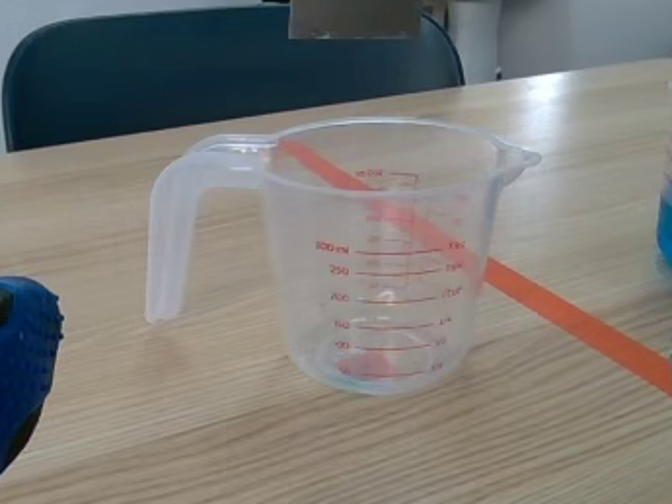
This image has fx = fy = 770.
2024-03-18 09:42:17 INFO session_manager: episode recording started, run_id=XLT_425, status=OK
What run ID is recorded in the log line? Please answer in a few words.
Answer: XLT_425
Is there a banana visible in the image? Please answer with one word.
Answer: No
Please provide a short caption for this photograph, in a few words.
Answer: Transparent measuring cup on wooden table
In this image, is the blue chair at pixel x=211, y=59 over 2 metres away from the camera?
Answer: No.
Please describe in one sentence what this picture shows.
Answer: A clear plastic measuring cup with red markings stands on a light wooden table crossed by a strip of orange-red tape, with a dark chair behind it.
